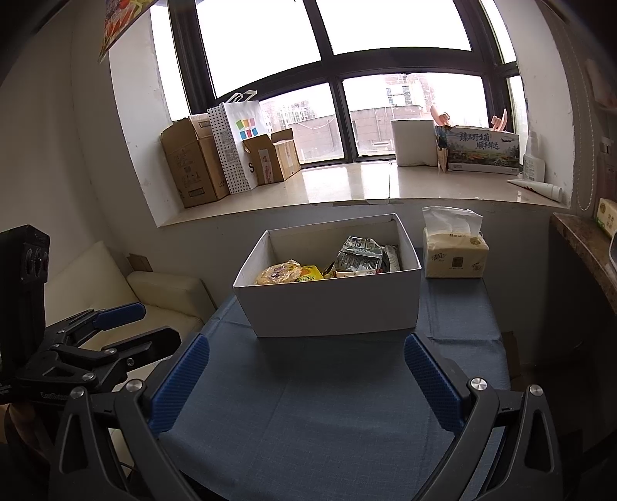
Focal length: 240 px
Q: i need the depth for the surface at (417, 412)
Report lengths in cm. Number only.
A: 23.7
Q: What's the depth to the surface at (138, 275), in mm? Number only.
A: 1096
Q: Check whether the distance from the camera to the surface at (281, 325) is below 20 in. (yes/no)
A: Yes
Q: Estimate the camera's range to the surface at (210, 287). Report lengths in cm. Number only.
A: 96.1
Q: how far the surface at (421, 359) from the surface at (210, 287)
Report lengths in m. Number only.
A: 0.986
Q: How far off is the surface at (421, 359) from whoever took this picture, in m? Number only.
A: 0.086
